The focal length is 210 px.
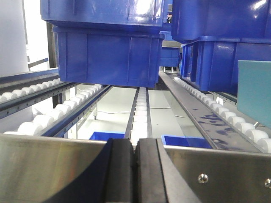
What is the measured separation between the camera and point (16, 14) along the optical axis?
1.016 m

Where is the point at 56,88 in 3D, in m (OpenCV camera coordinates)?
(-0.248, -0.011, 0.709)

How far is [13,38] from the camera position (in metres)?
1.008

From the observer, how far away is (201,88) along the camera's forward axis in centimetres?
67.1

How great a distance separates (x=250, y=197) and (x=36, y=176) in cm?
20.4

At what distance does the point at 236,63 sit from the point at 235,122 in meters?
0.306

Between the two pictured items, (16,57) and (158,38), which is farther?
(16,57)

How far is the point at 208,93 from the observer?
2.211ft

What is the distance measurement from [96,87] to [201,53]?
35.5 centimetres

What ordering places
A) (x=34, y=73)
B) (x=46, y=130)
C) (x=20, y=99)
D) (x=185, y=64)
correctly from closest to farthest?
1. (x=46, y=130)
2. (x=20, y=99)
3. (x=34, y=73)
4. (x=185, y=64)

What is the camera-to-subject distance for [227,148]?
0.243 m

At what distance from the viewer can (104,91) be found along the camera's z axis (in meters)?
0.682

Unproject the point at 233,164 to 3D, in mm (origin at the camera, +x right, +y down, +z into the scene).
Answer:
(97, 68, 199)

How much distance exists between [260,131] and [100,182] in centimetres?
33.7

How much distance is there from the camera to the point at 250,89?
1.376 ft

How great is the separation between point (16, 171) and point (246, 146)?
25.1cm

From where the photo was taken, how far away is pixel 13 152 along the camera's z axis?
0.687ft

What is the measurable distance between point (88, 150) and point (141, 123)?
6.96 inches

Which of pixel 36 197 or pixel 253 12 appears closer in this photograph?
pixel 36 197

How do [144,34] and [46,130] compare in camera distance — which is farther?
[144,34]

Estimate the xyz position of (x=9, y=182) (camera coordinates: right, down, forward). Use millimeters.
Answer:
(-116, 87, 204)

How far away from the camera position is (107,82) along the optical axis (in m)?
0.699

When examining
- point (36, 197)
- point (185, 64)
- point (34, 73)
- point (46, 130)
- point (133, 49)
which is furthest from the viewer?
point (185, 64)
